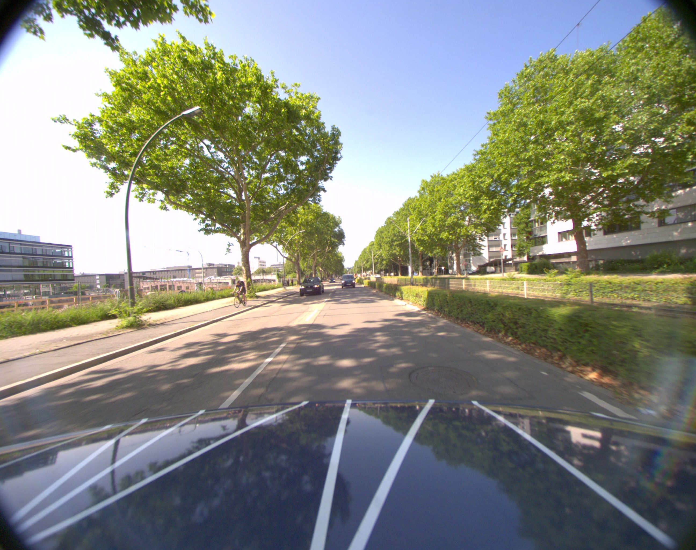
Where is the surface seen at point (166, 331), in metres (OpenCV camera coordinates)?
(-6.83, 2.01, 9.12)

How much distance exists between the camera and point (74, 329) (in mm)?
10012

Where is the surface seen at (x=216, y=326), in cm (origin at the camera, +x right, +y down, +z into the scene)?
(-542, 201, 1000)

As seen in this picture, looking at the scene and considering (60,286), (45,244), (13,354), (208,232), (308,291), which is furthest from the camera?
(45,244)

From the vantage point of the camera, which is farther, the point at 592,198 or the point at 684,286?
the point at 592,198

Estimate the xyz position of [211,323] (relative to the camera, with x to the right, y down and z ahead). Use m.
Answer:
(-5.92, 1.95, 10.50)

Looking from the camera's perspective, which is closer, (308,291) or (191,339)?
(191,339)

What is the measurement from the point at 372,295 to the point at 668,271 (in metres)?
23.5

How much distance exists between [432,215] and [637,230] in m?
23.7

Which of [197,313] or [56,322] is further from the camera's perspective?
[197,313]

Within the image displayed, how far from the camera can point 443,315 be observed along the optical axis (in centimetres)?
800

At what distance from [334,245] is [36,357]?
189ft

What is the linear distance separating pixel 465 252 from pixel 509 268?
81.9 ft

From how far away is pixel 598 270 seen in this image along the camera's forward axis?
24849 millimetres

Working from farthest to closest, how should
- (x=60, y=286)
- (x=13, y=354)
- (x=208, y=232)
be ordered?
(x=208, y=232)
(x=60, y=286)
(x=13, y=354)

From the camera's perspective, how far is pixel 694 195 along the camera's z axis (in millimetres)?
23194

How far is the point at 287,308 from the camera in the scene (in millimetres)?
14638

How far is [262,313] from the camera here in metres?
13.0

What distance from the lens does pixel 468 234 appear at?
1815 inches

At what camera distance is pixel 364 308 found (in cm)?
1199

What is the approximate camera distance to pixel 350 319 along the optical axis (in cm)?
919

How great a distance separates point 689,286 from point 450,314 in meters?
7.10

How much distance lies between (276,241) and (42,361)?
113ft
